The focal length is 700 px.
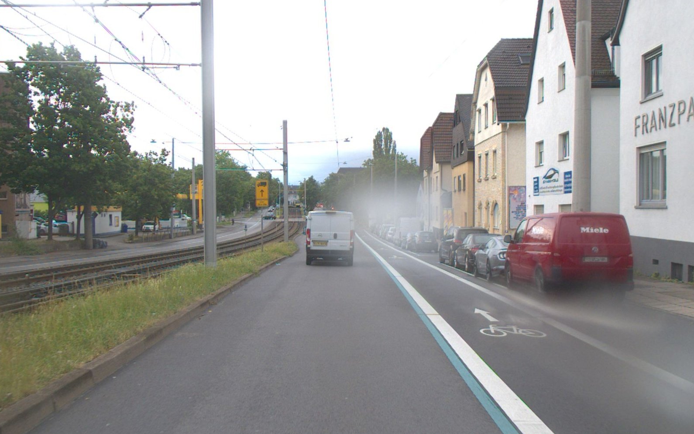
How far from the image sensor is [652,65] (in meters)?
24.0

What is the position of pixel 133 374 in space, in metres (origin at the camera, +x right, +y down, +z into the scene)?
(-2.26, 1.59, 7.43)

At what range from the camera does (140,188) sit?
247 ft

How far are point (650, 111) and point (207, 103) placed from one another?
44.2 feet

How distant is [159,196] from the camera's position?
254 feet

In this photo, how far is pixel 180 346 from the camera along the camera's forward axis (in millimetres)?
9203

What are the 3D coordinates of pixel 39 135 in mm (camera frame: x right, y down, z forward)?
(-22911, -5808, 52476)

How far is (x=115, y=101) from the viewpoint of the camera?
5910 cm

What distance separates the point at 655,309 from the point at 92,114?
4903cm

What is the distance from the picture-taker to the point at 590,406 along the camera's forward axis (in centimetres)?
628

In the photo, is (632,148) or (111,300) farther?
(632,148)

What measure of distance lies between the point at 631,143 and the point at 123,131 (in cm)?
4733

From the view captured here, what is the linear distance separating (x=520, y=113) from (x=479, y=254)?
22.4 metres

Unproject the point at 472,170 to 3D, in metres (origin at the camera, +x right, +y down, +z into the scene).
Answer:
(10.25, -3.62, 57.56)

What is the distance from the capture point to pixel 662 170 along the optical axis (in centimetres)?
2137

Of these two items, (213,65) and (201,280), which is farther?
(213,65)

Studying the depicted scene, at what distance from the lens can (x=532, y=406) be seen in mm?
6244

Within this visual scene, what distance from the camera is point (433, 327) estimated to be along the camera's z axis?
11.3 meters

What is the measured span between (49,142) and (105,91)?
595 centimetres

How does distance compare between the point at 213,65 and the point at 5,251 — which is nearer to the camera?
the point at 213,65

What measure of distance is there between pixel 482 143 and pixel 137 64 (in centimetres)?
3264

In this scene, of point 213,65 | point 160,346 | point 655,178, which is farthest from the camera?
point 655,178

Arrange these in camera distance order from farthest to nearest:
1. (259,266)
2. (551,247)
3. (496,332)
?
(259,266), (551,247), (496,332)
